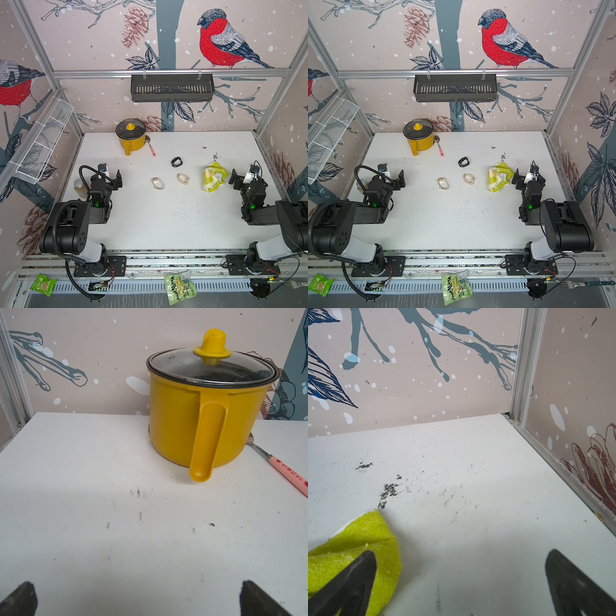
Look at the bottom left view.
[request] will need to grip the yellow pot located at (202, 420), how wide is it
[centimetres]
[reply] I'd put it at 16.0 centimetres.
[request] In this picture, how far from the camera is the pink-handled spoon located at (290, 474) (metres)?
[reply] Estimated at 0.291 metres.
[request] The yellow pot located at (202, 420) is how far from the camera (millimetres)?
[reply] Roughly 220 millimetres.
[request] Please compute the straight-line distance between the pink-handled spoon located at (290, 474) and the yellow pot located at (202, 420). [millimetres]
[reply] Roughly 171 millimetres in a straight line.
